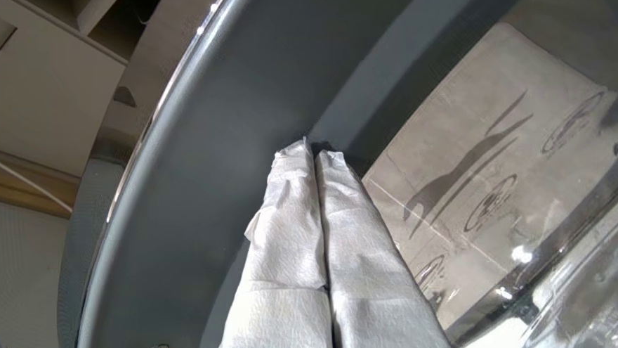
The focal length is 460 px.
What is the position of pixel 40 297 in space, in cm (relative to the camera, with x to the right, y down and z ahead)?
(-61.7, 28.3, 98.7)

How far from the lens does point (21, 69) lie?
0.917 metres

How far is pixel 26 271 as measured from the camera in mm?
1003

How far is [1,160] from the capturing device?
1.053m

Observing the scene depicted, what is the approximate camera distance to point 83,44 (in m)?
0.927

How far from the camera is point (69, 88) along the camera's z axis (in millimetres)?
990

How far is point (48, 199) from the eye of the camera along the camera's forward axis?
1145 millimetres

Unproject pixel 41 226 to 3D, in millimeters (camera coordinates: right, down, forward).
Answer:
(-687, 135, 1110)

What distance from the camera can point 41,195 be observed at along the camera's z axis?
113.5 cm

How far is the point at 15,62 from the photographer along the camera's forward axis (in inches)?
35.56

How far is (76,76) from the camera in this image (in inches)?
38.43
